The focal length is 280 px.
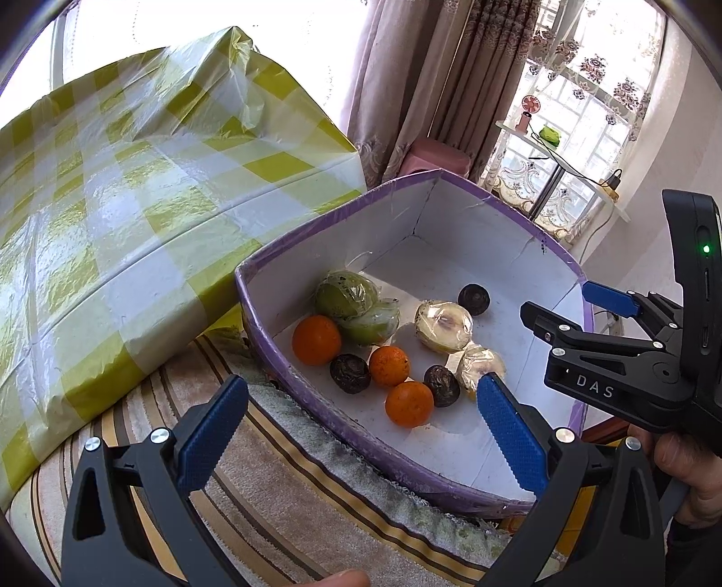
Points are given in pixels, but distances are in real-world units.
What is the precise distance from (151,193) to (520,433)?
31.6cm

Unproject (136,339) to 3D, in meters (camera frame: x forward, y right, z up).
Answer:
(0.119, -0.129, -0.023)

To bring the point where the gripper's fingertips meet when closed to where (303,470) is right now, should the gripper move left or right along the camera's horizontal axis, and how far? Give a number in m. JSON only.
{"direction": "left", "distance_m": 0.027}

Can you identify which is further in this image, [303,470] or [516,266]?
[516,266]

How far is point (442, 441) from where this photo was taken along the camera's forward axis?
8.84 inches

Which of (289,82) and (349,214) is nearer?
(349,214)

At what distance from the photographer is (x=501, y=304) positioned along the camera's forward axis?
0.354m

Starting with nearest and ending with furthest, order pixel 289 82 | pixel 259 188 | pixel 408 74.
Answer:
pixel 259 188 → pixel 289 82 → pixel 408 74

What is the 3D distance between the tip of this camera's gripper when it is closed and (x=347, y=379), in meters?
0.096

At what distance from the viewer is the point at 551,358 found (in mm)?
108

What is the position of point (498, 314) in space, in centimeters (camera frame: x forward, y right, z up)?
(34.1, 18.2, -2.0)

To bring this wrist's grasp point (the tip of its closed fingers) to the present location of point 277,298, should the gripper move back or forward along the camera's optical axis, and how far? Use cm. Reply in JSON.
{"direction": "forward", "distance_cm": 8.6}

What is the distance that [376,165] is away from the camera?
1091mm

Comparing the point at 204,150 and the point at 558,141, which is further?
the point at 558,141

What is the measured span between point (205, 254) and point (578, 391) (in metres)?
0.233

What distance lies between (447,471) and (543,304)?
0.846 feet

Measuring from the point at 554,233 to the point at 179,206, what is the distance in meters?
1.956

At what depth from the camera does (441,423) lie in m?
0.237

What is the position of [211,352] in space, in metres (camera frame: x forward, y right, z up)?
(0.169, -0.104, -0.036)

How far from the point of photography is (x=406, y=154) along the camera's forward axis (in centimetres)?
104.9

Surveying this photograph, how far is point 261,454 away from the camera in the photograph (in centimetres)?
11.0

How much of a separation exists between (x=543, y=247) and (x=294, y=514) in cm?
37.4

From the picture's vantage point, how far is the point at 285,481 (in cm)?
10.1

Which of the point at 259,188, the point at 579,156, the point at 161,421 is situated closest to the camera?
the point at 161,421

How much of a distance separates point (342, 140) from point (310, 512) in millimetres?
337

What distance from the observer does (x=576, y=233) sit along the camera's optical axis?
1292 millimetres

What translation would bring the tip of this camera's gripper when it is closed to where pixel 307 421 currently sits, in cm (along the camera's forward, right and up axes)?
(1.4, -3.1, -3.4)
